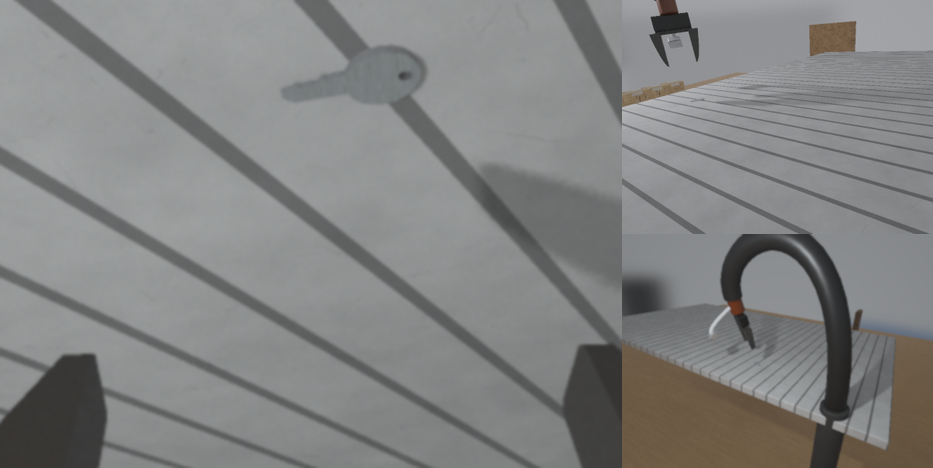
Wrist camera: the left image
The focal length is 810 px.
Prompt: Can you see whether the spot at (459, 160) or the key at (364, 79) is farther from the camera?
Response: The farther one is the spot at (459, 160).

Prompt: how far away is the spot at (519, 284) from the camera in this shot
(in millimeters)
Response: Maybe 351 mm.

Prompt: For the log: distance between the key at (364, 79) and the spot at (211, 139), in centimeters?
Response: roughly 5.1 cm

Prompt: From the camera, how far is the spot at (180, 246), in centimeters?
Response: Its depth is about 29.6 cm.

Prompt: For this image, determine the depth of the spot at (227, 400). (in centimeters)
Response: Around 42.7 cm.

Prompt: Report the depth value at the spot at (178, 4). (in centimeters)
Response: Approximately 20.0 cm.

